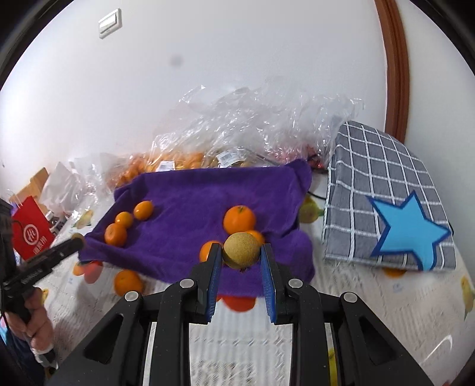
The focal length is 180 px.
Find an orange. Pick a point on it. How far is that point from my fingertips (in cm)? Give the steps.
Where the fingertips would meet: pixel (242, 252), depth ~ 12.9 cm
Orange: pixel (240, 219), depth ~ 22.7 cm
Ahead = object depth - fingertip depth = 22.7 - 12.9 = 9.8 cm
Right of the fingertips ~ -0.3 cm
Down from the fingertips ~ -1.5 cm
Straight-line distance = sqrt(ahead**2 + right**2 + down**2) = sqrt(9.8**2 + (-0.3)**2 + (-1.5)**2) = 9.9 cm
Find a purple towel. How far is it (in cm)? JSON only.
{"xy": [192, 201], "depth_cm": 32.2}
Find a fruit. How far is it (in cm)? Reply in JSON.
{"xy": [116, 233], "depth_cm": 23.6}
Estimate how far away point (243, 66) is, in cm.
36.0
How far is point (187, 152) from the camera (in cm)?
41.4
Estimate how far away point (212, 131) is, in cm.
40.8
